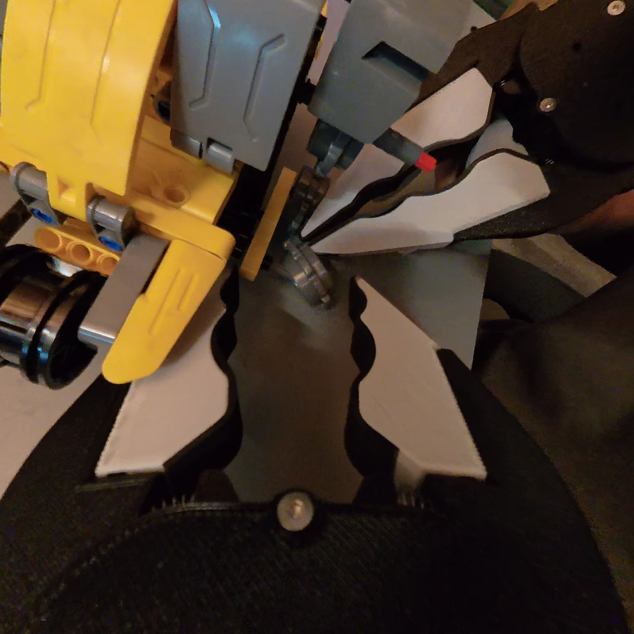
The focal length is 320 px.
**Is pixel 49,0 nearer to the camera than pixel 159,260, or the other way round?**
Pixel 49,0

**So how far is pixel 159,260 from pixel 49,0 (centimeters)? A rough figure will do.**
About 5 centimeters

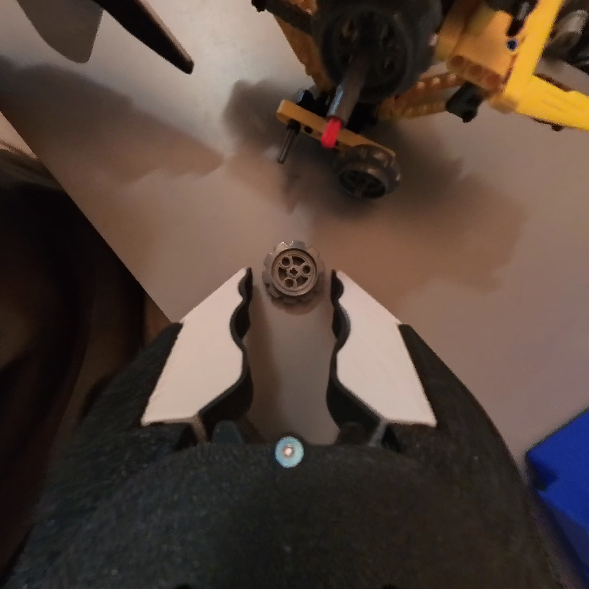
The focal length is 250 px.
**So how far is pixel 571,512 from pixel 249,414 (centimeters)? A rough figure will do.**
About 19 centimeters

